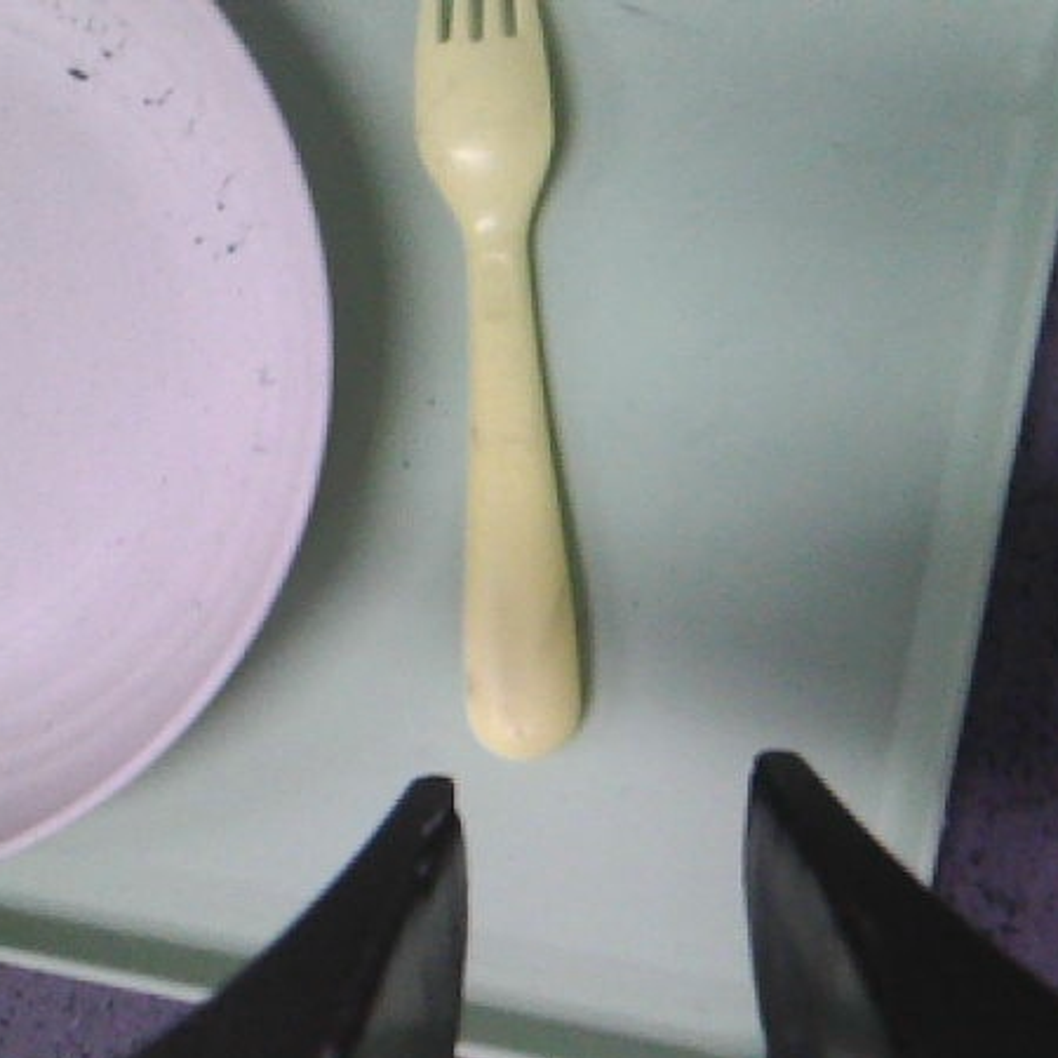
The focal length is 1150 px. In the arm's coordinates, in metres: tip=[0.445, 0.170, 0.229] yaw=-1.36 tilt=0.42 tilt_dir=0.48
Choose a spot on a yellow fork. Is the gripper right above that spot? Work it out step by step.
Yellow fork: pixel (497, 400)
Where the gripper would land: (686, 728)
Offset right in the picture: about -0.033 m
Offset up in the picture: about 0.063 m
Picture right, in the arm's axes = (cos(yaw), sin(yaw)) = (cos(-1.36), sin(-1.36)) = (0.209, -0.978)
Picture up, in the arm's axes = (-sin(yaw), cos(yaw)) = (0.978, 0.209)
Move = offset right * picture right + offset up * picture up = -0.033 * (0.209, -0.978) + 0.063 * (0.978, 0.209) = (0.055, 0.045) m
Target = tip + move = (0.445, 0.170) + (0.055, 0.045) = (0.500, 0.215) m
Length of the move = sqrt(0.055^2 + 0.045^2) = 0.071 m
Lined up (within 0.02 m)? 0.071 >= 0.02, so no
